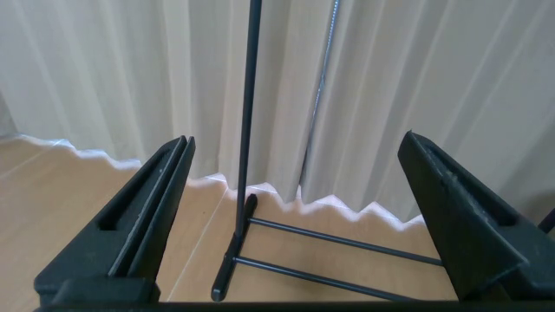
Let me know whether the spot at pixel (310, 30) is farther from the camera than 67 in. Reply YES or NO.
NO

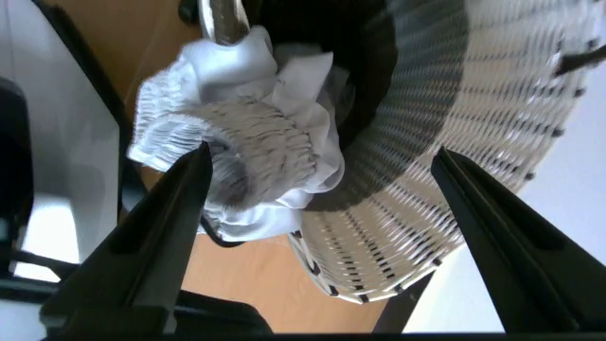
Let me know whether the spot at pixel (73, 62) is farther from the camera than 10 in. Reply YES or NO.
YES

